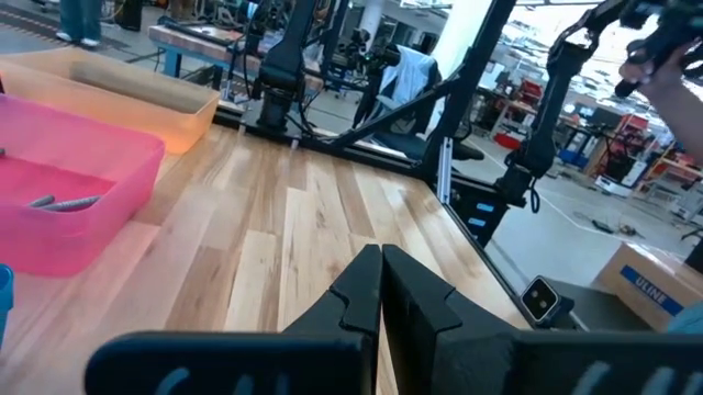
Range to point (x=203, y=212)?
42.9 centimetres.
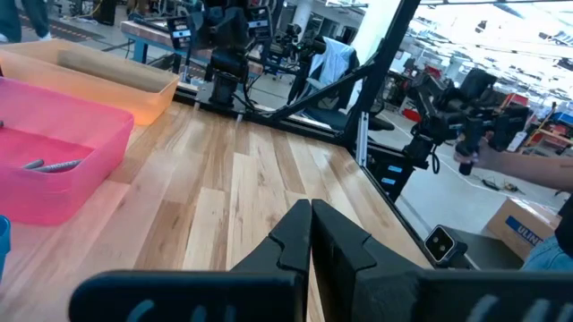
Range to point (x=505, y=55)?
413.3 centimetres.
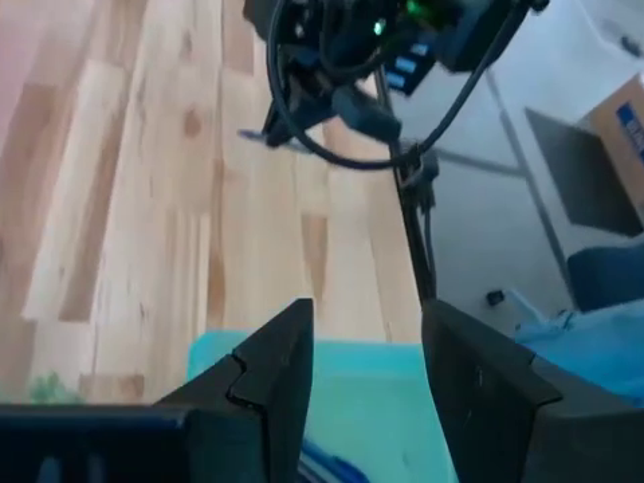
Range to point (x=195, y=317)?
37.2 centimetres.
